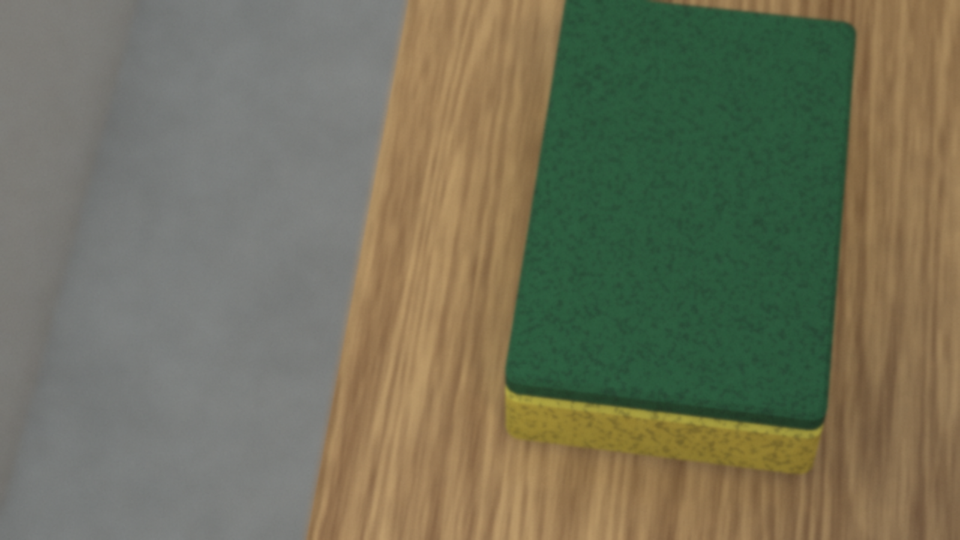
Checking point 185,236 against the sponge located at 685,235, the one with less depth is the sponge located at 685,235.
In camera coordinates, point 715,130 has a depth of 16.3 inches.
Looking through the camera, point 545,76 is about 17.8 inches away.
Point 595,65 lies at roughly 16.6 inches from the camera.
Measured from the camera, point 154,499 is 48.8 inches away.
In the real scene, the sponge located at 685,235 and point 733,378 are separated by 1.2 inches, point to point.
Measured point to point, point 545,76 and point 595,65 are 1.2 inches apart.
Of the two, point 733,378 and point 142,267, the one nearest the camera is point 733,378.
